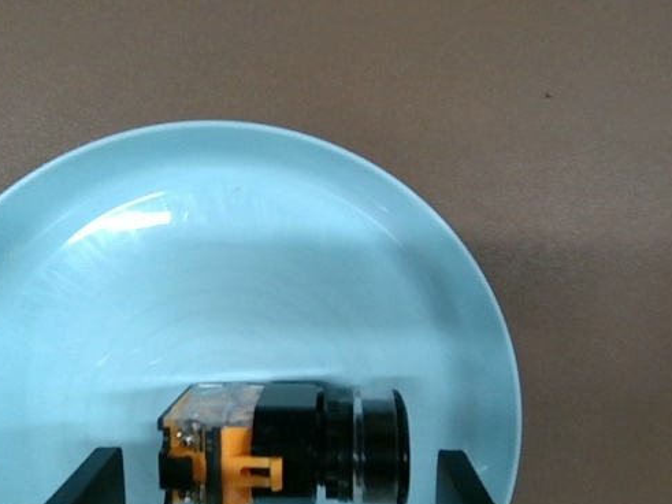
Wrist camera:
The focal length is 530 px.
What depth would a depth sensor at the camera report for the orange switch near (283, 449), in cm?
13.7cm.
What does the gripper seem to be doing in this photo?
Picking up or placing a part
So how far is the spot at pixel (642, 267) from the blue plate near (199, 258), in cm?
15.8cm.
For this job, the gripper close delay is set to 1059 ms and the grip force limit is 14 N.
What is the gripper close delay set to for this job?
The gripper close delay is set to 1059 ms.
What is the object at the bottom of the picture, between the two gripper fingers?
It is a black and orange part that looks like an electrical push-button switch.
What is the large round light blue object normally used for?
Holding or serving food
